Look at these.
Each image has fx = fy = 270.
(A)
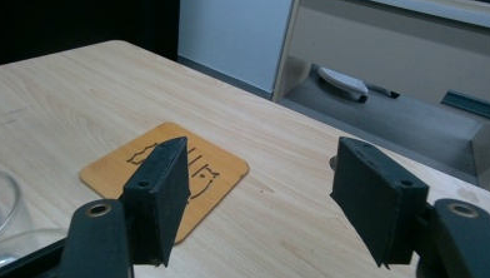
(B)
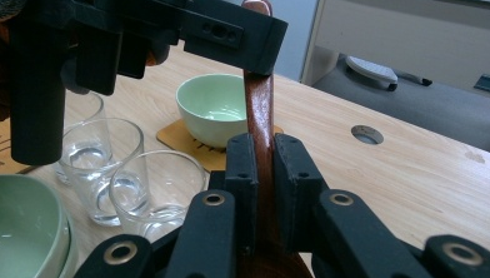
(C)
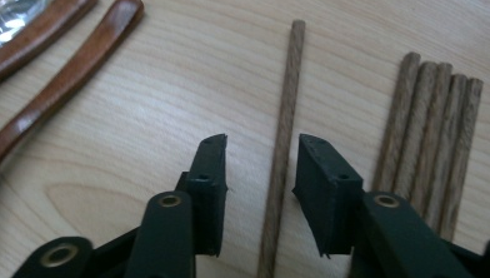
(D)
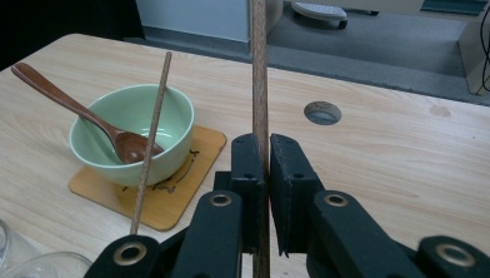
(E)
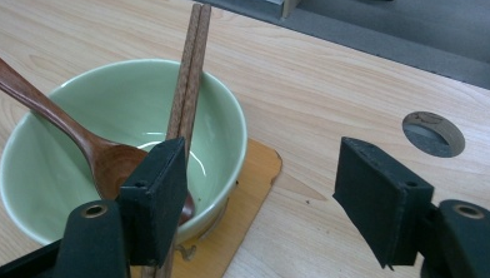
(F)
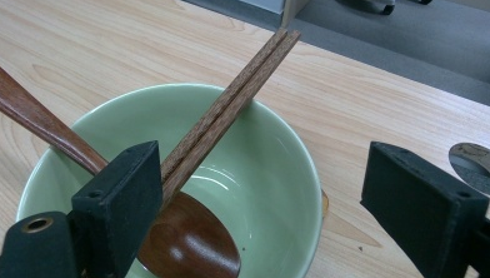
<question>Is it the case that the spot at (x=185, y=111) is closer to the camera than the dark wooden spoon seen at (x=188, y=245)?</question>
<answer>No.</answer>
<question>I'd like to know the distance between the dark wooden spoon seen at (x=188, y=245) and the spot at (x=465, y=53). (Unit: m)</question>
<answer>1.80 m.</answer>
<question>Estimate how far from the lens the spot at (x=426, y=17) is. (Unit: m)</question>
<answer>1.60 m.</answer>
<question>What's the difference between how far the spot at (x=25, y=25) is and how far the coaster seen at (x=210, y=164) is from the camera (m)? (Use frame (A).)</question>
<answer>0.83 m.</answer>
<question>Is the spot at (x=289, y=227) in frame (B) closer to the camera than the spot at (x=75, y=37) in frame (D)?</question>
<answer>Yes.</answer>
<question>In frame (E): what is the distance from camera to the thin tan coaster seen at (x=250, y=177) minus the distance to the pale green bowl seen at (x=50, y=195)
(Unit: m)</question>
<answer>0.06 m.</answer>
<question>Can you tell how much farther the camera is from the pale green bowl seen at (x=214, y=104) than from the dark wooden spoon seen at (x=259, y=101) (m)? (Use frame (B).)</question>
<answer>0.31 m.</answer>
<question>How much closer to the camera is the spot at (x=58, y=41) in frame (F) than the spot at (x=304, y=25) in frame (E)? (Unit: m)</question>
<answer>1.13 m.</answer>
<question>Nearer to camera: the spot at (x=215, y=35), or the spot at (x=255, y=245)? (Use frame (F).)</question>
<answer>The spot at (x=255, y=245).</answer>
